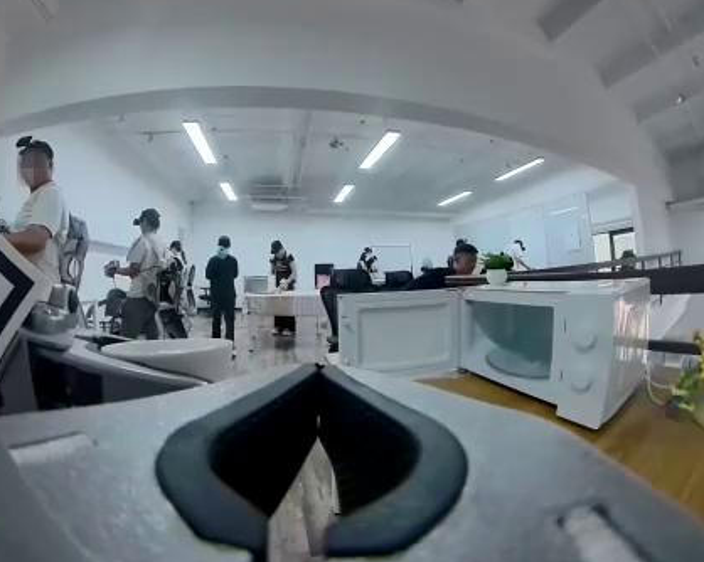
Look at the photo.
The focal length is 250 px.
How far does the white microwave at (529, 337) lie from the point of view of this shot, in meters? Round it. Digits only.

0.77

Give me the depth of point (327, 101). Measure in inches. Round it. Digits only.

55

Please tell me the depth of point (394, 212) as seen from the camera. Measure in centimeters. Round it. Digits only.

516

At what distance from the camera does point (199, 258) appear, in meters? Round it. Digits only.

4.48

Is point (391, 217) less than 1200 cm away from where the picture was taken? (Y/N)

Y

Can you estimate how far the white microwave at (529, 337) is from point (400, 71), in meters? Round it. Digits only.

1.75

